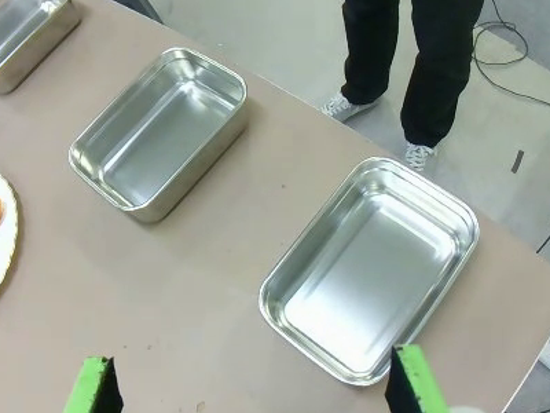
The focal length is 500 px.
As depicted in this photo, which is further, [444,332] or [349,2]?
[349,2]

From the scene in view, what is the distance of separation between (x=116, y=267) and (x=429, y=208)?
0.318m

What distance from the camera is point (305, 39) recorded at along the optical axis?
1.757m

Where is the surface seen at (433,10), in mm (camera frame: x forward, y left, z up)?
(947, -336, 407)

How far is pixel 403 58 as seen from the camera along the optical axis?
1640 millimetres

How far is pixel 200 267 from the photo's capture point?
485 millimetres

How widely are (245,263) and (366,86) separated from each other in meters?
1.092

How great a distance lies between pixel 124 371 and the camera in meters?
0.449

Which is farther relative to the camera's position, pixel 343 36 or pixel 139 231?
pixel 343 36

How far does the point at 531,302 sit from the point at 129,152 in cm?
45.8

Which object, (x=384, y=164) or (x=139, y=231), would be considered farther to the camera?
(x=139, y=231)

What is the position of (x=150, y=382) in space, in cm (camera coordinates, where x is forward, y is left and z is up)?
(44.2, 11.7, -16.7)

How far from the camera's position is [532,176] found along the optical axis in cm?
141.7

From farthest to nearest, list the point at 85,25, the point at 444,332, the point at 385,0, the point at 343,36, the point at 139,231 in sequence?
the point at 343,36
the point at 385,0
the point at 85,25
the point at 139,231
the point at 444,332

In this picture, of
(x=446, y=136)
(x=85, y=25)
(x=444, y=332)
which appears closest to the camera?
(x=444, y=332)

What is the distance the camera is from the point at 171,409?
0.429 m

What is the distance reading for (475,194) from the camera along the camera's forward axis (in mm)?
1424

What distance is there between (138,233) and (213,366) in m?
0.164

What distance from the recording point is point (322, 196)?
0.498 m

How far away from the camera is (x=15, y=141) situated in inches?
23.23

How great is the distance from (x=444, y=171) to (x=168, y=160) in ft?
3.695

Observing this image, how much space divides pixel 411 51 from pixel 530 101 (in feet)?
1.466

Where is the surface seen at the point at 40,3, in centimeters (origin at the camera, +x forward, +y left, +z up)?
(68.6, 36.6, 33.0)
